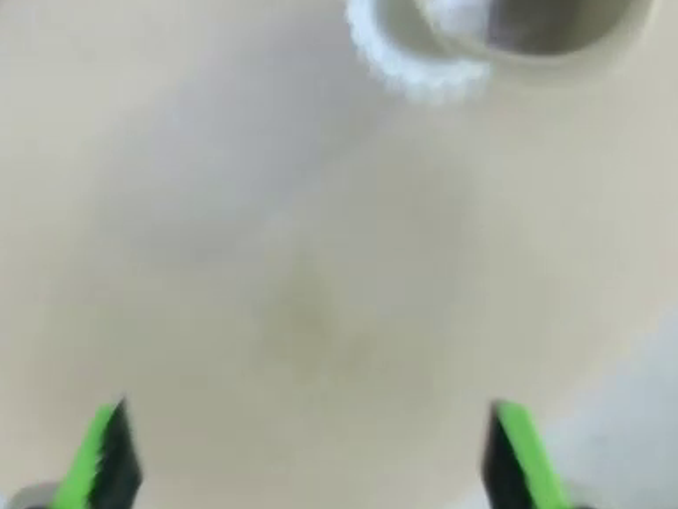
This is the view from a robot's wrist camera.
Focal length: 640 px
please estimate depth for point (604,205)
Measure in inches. I'd say 13.8 in.
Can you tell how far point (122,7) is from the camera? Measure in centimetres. Estimated at 31.0 cm.
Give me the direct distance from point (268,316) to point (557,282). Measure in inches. About 6.6 in apart.
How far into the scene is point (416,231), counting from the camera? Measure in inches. Estimated at 13.7 in.
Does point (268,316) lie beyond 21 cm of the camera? Yep
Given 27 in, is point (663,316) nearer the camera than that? Yep
